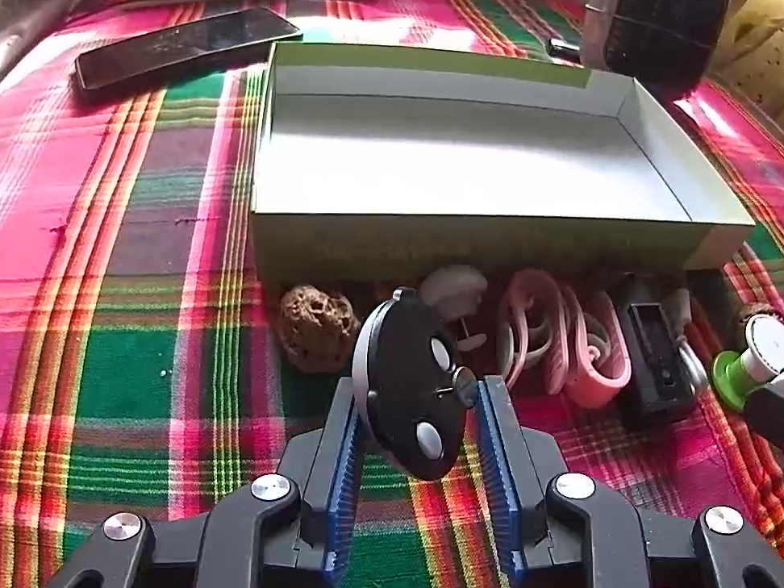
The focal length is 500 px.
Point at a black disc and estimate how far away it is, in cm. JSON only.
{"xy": [411, 391], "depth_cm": 11.0}
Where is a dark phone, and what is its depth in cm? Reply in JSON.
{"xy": [185, 46], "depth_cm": 29.1}
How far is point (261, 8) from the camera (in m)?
0.350
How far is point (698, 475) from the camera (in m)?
0.159
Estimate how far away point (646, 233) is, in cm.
19.8
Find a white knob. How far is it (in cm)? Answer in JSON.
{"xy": [453, 285], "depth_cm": 17.6}
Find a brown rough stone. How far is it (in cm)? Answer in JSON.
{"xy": [316, 328], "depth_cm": 14.8}
